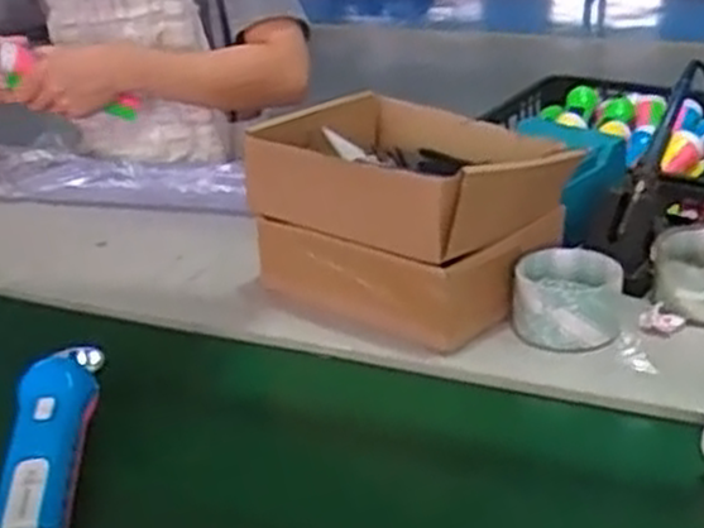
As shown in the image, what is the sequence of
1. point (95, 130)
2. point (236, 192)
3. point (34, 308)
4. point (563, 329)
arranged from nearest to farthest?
point (563, 329) → point (34, 308) → point (236, 192) → point (95, 130)

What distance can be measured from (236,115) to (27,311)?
490 mm

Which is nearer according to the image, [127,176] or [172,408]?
[172,408]

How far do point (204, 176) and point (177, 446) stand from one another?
0.426 meters

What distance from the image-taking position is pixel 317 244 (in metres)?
0.822

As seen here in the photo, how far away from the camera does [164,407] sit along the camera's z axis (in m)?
0.728

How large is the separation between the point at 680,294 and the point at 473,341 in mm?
171

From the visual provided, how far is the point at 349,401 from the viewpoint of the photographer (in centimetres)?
73.6

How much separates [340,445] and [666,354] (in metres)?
0.271

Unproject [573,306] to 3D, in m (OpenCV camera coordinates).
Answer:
(0.168, 0.032, 0.745)

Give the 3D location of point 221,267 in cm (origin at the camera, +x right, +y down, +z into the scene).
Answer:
(-12.2, 0.3, 93.7)

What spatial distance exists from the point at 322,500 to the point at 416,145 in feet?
1.281

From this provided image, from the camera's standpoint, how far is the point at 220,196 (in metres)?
1.068

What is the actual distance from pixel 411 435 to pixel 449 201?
0.558 feet

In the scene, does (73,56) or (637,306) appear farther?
(73,56)

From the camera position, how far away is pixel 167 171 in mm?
1064

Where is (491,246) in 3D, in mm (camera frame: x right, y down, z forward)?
(109, -13, 772)

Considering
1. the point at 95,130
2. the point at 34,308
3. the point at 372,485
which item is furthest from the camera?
the point at 95,130

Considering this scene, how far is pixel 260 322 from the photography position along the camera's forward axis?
0.848m

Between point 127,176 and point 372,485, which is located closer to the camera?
point 372,485

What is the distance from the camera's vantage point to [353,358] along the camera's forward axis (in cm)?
79.0

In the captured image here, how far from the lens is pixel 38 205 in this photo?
113.3cm

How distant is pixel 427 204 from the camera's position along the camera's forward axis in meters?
0.718
